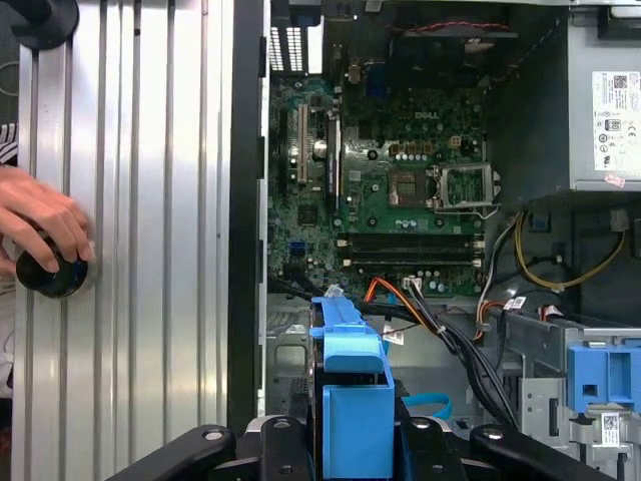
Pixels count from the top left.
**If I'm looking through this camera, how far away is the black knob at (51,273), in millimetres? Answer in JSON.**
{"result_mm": 405}

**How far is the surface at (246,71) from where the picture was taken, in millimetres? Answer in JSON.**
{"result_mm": 287}

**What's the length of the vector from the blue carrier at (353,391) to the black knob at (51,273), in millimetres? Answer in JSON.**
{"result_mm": 406}

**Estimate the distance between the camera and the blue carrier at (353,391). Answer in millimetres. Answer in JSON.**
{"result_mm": 115}

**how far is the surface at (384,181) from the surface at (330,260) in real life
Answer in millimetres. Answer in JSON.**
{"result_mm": 106}

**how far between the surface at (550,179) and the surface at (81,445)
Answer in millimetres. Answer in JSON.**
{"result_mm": 559}

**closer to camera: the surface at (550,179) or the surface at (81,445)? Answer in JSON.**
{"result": "surface at (550,179)"}

